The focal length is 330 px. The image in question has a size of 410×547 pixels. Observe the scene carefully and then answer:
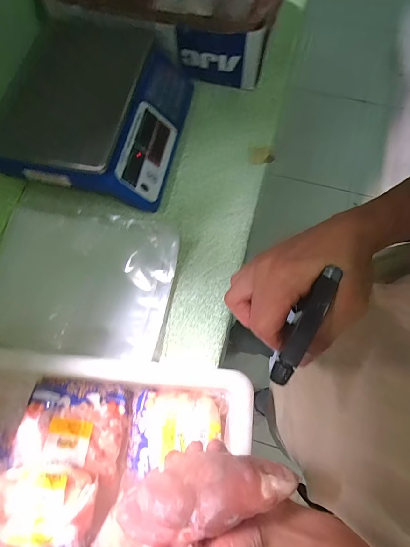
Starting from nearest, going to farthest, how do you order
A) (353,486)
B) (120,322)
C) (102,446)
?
(353,486) → (102,446) → (120,322)

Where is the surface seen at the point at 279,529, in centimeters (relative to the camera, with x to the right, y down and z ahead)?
(6.9, 23.7, 30.6)

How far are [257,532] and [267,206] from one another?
4.993 feet

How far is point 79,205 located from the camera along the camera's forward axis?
0.66m

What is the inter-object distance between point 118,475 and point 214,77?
799mm

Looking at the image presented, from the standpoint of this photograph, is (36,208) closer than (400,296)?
No

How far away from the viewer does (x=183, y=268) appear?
2.013 ft

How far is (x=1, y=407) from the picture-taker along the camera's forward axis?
50.5 cm

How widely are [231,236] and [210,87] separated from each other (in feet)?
1.25

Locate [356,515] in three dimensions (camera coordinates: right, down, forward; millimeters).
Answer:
(135, 216, 297)

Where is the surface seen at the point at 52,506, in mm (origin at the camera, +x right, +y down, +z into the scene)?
(-186, 283, 390)

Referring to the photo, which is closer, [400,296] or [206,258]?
[400,296]

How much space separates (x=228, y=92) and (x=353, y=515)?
0.79 metres

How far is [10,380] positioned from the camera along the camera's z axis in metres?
0.51

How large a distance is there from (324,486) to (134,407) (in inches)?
10.57

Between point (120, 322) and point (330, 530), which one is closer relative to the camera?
point (330, 530)

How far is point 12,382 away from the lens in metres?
0.51

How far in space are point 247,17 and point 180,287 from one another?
0.53 m

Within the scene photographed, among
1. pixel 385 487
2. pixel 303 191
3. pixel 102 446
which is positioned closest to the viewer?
pixel 385 487

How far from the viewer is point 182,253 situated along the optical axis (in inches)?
25.01

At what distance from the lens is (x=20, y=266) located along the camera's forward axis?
603mm

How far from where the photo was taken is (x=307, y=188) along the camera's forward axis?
64.60 inches

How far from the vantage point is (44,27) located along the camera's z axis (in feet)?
2.27
